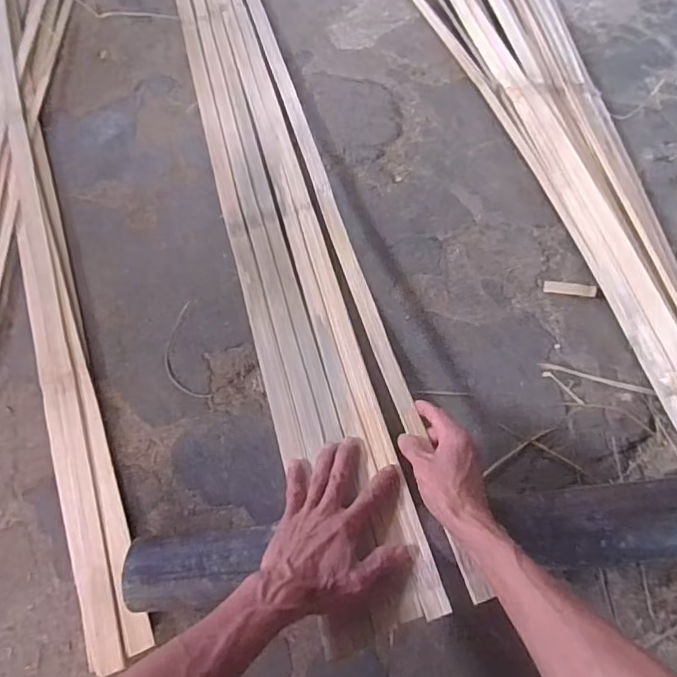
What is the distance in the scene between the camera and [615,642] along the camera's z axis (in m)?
0.330

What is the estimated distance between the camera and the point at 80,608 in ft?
1.737

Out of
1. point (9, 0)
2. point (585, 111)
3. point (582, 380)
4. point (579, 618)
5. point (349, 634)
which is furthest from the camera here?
point (9, 0)

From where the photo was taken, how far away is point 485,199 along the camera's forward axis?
0.723 meters

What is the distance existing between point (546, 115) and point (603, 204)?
161 millimetres

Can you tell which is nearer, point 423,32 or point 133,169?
point 133,169

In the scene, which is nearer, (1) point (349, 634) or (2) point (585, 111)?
(1) point (349, 634)

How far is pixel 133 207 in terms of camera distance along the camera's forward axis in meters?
0.745

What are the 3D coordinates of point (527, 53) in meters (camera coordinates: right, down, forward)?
(0.274, -0.414, 0.784)

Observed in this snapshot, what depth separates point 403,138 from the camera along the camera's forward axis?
779 mm

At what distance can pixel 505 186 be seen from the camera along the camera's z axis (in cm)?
73.2

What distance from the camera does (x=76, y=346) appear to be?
643 mm

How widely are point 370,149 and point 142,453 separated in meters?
0.508

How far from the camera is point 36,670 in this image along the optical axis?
0.514 meters

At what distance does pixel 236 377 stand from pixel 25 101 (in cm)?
57.7

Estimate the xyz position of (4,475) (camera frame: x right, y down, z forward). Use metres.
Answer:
(-0.367, 0.151, 0.596)

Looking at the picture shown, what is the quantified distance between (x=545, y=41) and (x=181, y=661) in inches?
35.13

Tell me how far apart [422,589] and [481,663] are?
0.116 m

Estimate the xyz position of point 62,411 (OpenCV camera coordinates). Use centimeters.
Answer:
(-30.8, 8.2, 60.5)

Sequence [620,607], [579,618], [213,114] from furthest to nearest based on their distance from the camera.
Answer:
[213,114] → [620,607] → [579,618]

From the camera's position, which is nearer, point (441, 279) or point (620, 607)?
point (620, 607)

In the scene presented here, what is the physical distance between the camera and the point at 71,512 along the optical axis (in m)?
0.561

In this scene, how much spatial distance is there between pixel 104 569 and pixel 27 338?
298 millimetres
